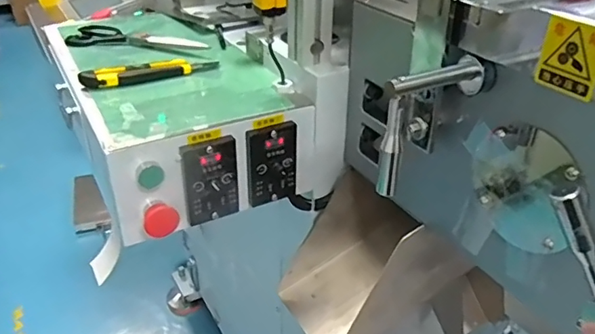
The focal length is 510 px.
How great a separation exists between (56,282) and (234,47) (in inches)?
50.20

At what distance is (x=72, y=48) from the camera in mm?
792

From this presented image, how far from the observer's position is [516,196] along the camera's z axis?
0.46m

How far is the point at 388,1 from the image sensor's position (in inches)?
23.05

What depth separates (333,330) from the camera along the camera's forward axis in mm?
655

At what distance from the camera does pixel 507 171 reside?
454mm

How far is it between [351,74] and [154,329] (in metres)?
1.19

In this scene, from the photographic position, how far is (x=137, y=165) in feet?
1.82

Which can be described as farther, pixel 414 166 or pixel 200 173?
pixel 200 173

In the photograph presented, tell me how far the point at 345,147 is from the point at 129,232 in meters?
0.29

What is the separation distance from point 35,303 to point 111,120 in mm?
1334

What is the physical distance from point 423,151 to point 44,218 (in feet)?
6.26

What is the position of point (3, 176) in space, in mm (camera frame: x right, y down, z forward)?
(-1319, 43, 2294)

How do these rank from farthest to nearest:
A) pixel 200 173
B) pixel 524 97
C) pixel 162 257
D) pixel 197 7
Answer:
pixel 162 257 > pixel 197 7 > pixel 200 173 > pixel 524 97

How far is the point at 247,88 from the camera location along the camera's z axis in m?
0.67

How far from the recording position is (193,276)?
61.42 inches

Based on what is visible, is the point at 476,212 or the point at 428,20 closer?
the point at 428,20

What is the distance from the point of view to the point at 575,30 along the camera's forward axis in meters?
0.35

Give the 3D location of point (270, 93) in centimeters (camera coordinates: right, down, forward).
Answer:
(-3.5, -9.4, 65.8)

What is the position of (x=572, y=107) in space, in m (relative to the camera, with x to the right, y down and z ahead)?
(0.205, -0.045, 0.387)

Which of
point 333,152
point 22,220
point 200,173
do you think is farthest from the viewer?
point 22,220

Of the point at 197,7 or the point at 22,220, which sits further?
the point at 22,220

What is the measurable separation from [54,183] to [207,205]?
1856mm
